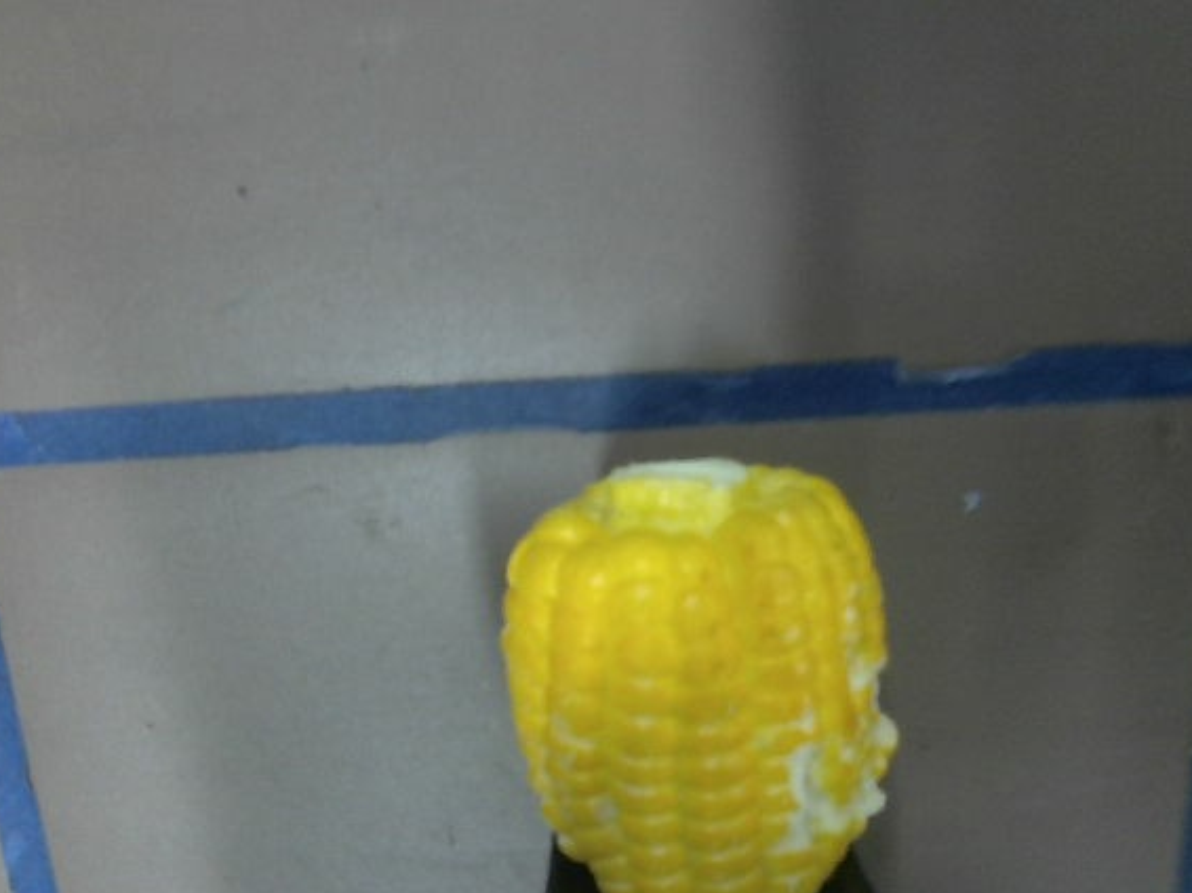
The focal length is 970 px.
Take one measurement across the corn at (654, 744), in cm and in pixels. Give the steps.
Actual size ~ 5.1 cm
Edges: (527, 759), (887, 718)
Apparent size = sqrt((887 - 527)**2 + (759 - 718)**2) = 362 px
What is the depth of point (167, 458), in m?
0.200
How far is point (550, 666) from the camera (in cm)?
12.9
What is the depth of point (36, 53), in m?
0.180
